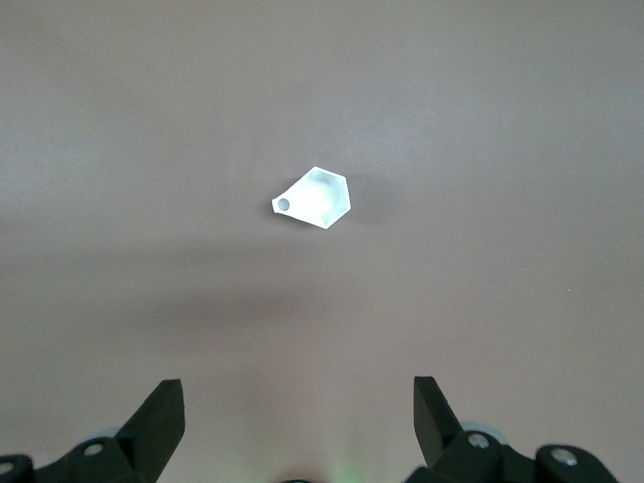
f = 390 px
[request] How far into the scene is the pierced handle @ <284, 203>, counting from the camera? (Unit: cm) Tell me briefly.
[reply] It's about 61.6 cm away.
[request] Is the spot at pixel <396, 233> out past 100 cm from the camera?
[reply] No.
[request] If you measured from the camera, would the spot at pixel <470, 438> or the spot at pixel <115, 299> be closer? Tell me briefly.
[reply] It's the spot at pixel <470, 438>.
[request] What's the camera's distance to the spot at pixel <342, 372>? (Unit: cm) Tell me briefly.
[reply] I'd say 68.2 cm.
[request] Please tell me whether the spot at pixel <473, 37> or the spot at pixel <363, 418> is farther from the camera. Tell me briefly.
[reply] The spot at pixel <363, 418> sits farther back.
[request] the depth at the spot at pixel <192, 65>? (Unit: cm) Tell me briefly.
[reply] Close to 60.3 cm.
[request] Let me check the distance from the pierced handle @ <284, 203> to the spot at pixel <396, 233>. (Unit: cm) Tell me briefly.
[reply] Around 19.1 cm, point to point.
